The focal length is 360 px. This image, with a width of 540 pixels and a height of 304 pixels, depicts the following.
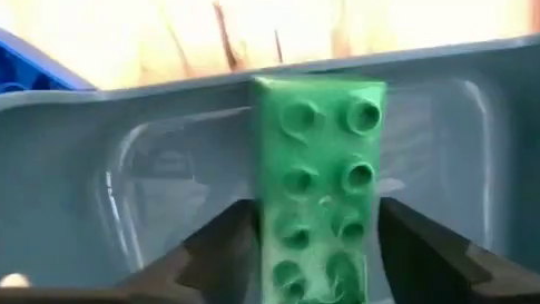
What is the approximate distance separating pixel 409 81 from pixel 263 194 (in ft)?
0.296

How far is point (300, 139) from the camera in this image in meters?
0.089

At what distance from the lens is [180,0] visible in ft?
0.466

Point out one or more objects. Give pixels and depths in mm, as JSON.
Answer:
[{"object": "green eight-stud block", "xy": [320, 194], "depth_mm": 95}]

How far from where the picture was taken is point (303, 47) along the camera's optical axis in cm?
15.0

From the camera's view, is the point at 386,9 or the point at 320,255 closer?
the point at 320,255

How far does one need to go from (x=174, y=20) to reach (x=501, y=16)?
0.459 ft

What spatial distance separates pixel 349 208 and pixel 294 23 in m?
0.085

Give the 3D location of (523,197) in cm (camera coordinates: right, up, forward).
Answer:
(11.1, -2.0, 15.3)

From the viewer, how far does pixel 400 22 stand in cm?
15.1

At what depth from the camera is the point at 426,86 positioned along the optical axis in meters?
0.152

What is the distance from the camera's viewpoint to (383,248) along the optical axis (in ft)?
0.311

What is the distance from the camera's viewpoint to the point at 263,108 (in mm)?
88

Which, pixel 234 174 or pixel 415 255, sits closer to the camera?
pixel 415 255

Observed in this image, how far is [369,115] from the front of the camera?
0.299 feet

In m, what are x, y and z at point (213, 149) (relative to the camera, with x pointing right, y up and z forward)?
(-0.024, 0.001, 0.153)

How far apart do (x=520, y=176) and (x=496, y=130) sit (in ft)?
0.073

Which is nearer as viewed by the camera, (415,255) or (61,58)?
(415,255)
